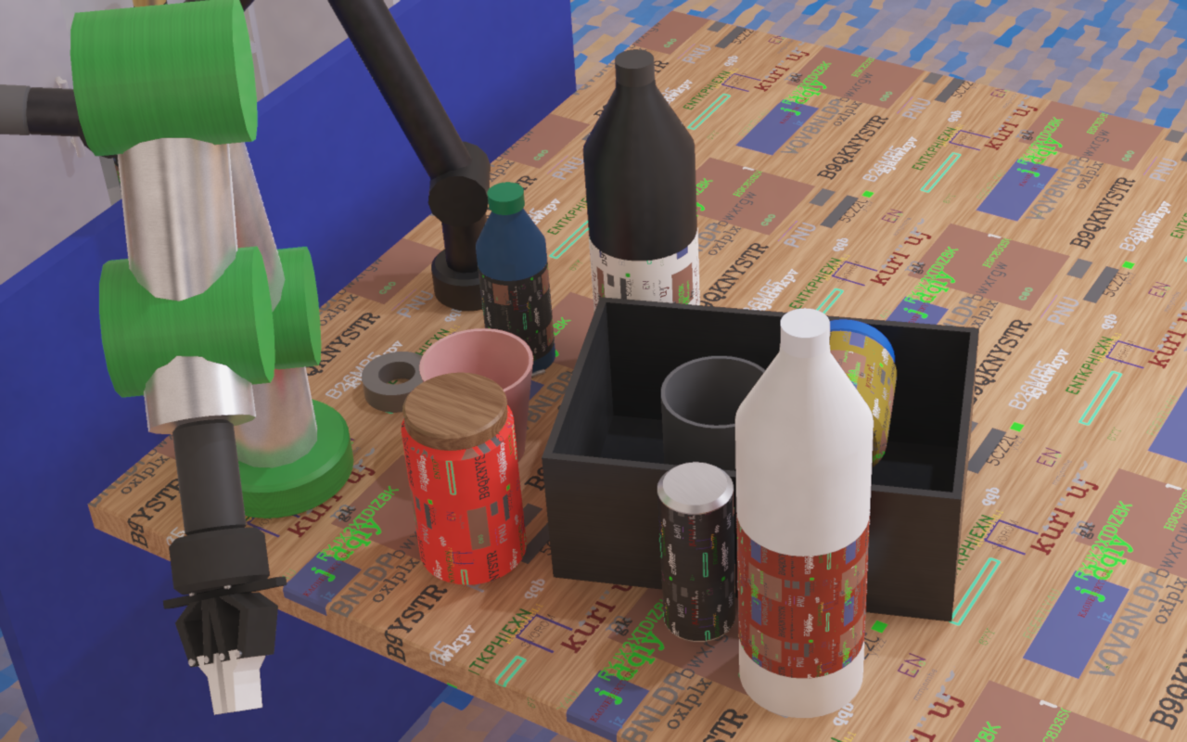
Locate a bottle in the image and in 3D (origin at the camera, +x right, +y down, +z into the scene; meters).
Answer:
(516, 274), at (-0.064, -0.080, 1.617)

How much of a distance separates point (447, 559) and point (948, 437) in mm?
418

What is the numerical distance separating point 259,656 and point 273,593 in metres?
0.243

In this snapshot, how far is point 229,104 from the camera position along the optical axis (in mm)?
1204

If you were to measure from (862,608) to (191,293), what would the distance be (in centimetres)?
49.7

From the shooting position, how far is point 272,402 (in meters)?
1.515

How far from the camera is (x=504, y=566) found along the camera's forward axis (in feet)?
4.848

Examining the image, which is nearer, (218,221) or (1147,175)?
(218,221)

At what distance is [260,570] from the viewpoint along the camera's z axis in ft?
4.170

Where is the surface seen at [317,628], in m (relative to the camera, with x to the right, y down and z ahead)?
(-0.313, 0.292, 2.212)

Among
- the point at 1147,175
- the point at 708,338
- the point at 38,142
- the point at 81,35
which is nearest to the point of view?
the point at 81,35

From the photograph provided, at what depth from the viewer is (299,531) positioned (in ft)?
5.063

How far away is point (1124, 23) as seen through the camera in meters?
3.793

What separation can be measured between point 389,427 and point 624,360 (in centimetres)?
21.0

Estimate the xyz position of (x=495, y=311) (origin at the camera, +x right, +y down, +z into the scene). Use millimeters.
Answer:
(-83, -50, 1646)

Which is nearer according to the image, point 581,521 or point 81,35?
point 81,35

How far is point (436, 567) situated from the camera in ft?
4.846

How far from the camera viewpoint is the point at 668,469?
1.394 meters
